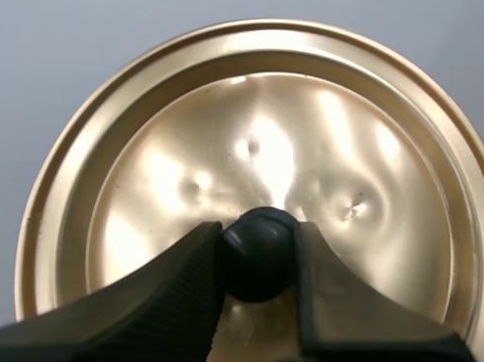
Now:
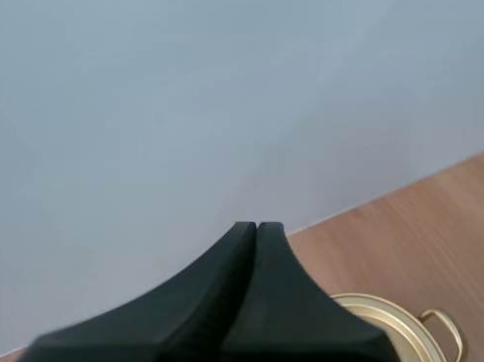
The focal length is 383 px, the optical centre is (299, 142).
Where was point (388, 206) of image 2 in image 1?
hidden
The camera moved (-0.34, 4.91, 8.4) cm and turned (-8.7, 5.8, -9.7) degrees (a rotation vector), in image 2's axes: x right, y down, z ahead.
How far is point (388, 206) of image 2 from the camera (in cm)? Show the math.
Match in image 1: hidden, so can't triangulate
Estimated depth ≈ 56.0 cm
